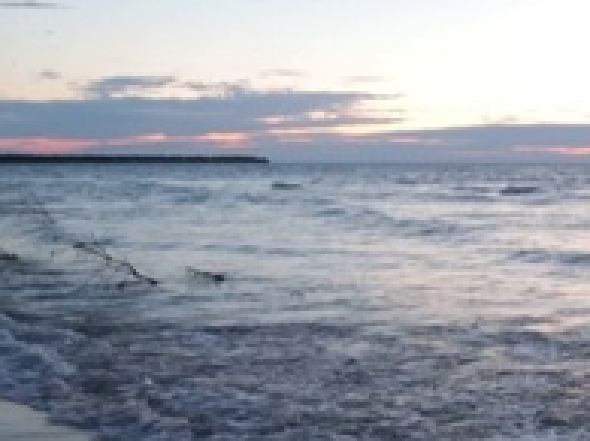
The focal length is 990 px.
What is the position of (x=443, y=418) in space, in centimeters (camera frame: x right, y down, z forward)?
(117, 159, 785)

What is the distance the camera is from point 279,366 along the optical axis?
10089mm

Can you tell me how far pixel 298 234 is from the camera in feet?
90.9

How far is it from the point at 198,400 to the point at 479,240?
17.3 m

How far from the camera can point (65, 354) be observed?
11125 millimetres

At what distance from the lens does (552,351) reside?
1038 centimetres

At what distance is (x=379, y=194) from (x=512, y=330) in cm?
4458

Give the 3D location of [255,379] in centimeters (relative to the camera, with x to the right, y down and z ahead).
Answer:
(-34, 150, 956)

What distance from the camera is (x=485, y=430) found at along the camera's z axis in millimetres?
7429

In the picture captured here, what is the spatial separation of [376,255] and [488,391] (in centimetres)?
1279

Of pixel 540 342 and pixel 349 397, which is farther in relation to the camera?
pixel 540 342

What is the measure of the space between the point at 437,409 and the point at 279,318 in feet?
17.3

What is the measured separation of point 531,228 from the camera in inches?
1160

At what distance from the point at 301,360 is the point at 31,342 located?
326 centimetres

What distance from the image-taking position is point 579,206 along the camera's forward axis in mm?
41646

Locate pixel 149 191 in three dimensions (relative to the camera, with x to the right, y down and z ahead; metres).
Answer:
(-7.48, -1.38, 58.62)

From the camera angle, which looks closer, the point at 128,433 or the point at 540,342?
the point at 128,433

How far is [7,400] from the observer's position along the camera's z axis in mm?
9154

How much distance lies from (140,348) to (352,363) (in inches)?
98.1

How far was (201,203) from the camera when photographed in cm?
4447
